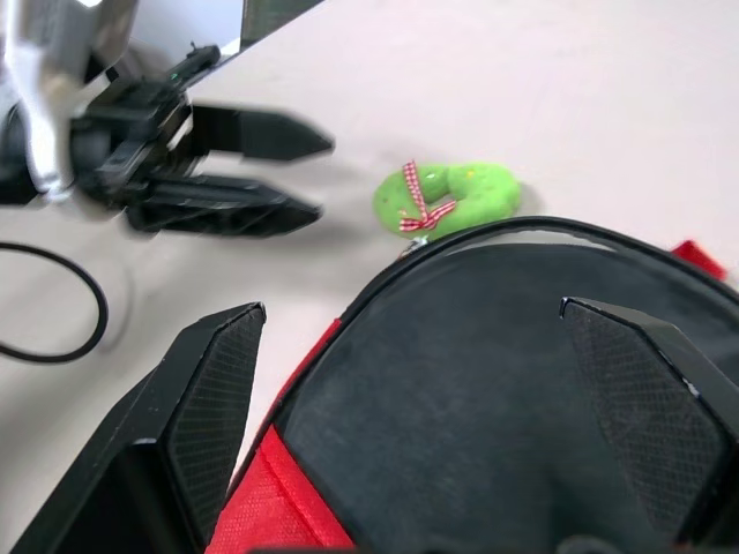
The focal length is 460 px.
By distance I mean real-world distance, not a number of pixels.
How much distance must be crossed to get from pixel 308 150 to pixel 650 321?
0.205m

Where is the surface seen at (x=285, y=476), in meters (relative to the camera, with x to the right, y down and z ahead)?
(-0.028, 0.072, 0.165)

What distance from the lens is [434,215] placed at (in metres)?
0.252

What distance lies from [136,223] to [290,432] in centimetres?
11.8

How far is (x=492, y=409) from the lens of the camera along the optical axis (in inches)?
6.60

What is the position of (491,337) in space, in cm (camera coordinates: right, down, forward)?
(5.2, 2.5, 18.8)

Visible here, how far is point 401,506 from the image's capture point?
15.3 cm

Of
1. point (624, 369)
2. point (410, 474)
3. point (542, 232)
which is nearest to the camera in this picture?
point (624, 369)

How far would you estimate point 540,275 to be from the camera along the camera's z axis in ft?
0.649

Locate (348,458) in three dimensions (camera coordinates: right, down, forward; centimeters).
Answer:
(-0.6, 6.7, 16.7)

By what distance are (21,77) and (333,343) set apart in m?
0.157

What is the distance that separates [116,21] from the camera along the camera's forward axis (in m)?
0.181

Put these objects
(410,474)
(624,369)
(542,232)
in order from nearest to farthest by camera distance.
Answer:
(624,369)
(410,474)
(542,232)

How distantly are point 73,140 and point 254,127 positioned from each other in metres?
0.088

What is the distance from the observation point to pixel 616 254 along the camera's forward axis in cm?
19.5

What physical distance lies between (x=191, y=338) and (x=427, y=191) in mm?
206

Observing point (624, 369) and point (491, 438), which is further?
point (491, 438)

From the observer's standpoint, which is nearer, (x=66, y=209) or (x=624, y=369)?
(x=624, y=369)

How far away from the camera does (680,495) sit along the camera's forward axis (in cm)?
6.6

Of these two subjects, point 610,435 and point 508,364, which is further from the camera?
point 508,364

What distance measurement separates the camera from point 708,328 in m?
0.167

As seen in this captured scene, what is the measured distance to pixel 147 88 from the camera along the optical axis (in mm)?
212

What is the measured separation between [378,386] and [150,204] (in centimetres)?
12.7
